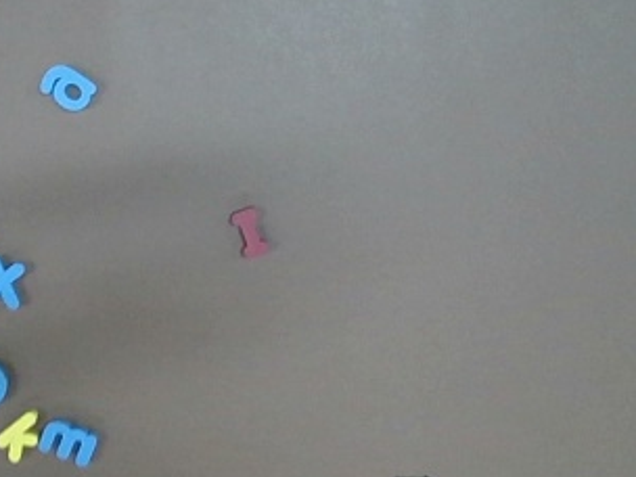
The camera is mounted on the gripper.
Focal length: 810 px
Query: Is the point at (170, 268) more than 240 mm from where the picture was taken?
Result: Yes.
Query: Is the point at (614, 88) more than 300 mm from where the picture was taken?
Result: Yes.
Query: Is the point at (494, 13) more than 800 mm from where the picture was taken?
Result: No.
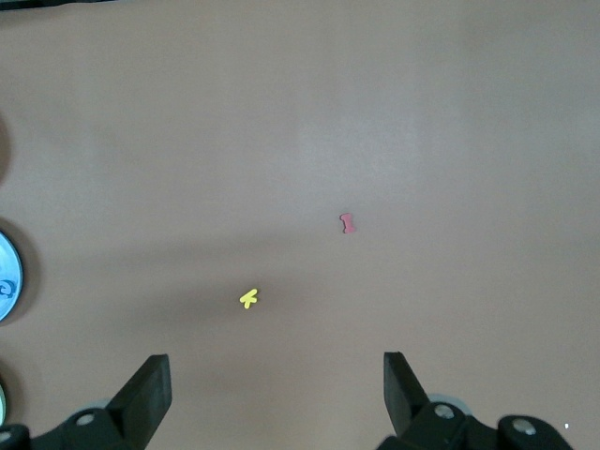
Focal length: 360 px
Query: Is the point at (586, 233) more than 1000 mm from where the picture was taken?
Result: No.
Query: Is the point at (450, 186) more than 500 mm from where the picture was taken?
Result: Yes.
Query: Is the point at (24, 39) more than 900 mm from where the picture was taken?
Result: No.
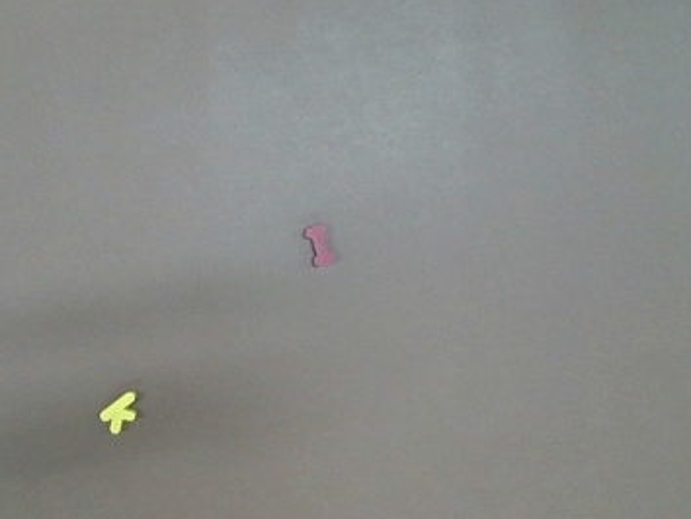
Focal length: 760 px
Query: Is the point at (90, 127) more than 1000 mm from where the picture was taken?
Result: No.
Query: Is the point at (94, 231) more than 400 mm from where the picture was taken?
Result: Yes.
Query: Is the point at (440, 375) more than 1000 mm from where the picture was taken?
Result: No.
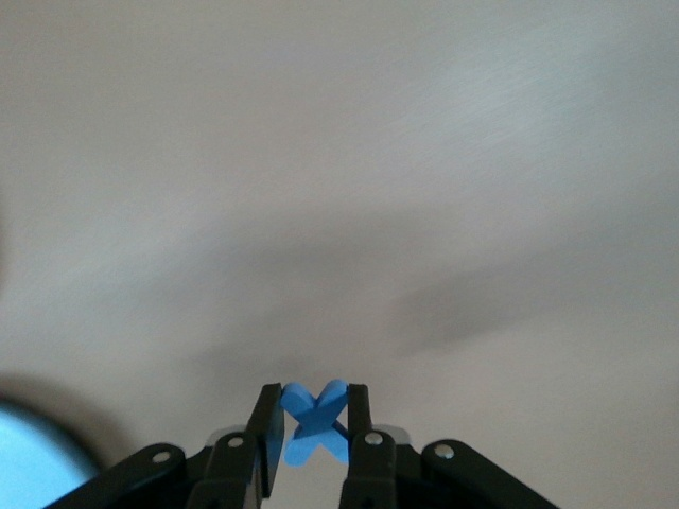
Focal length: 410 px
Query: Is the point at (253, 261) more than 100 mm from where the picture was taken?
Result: Yes.
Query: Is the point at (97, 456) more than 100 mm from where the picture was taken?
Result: Yes.
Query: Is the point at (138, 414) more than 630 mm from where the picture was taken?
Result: No.
